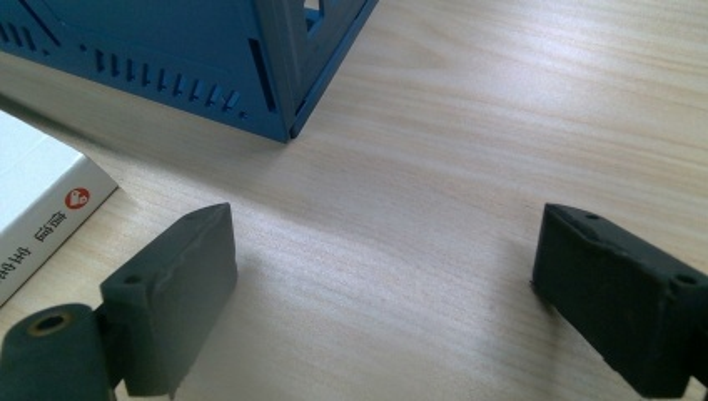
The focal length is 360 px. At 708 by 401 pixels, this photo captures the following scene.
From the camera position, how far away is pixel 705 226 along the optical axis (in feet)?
0.359

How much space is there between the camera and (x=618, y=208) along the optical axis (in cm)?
11.2

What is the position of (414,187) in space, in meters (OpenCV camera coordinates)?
(0.019, -0.004, 0.115)

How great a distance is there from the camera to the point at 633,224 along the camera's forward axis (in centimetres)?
11.0

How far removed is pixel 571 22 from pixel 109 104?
0.189m

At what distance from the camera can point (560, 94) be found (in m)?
0.135

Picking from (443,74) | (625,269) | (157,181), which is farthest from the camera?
(443,74)

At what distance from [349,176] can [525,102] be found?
7.2cm

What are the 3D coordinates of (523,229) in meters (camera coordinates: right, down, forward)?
(0.051, 0.009, 0.109)

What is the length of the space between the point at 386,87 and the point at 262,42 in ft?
0.190

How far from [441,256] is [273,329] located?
5.1 cm

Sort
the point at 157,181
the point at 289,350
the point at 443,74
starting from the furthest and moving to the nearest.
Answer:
1. the point at 443,74
2. the point at 157,181
3. the point at 289,350

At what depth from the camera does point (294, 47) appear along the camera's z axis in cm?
10.5

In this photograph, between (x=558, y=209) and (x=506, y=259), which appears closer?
(x=558, y=209)

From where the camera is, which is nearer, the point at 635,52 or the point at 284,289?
the point at 284,289

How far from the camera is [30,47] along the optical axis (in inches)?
5.30

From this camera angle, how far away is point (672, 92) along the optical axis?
135mm

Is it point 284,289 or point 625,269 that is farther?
point 284,289

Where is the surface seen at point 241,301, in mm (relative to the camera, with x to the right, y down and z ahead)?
(-31, 28, 99)

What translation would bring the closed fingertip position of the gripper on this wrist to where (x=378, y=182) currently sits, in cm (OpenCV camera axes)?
(-0.1, -1.2, 0.3)

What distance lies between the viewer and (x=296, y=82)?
0.114 meters

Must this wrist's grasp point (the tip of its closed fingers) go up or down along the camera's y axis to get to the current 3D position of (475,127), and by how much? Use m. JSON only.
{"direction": "up", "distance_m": 0.032}

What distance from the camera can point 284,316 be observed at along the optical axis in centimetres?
9.6

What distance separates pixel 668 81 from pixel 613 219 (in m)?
0.071

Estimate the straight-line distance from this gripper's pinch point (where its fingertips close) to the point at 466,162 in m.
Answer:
0.035

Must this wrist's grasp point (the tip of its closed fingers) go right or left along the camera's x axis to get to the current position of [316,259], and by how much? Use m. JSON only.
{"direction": "left", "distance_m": 0.019}

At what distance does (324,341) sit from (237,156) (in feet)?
0.213
